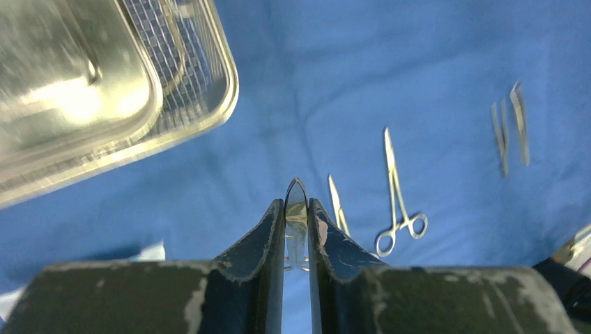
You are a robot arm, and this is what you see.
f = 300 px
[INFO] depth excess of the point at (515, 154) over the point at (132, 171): 16 cm
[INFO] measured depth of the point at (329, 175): 28 cm
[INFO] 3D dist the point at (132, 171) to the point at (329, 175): 16 cm
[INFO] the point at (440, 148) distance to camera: 32 cm
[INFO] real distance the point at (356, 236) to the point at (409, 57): 18 cm
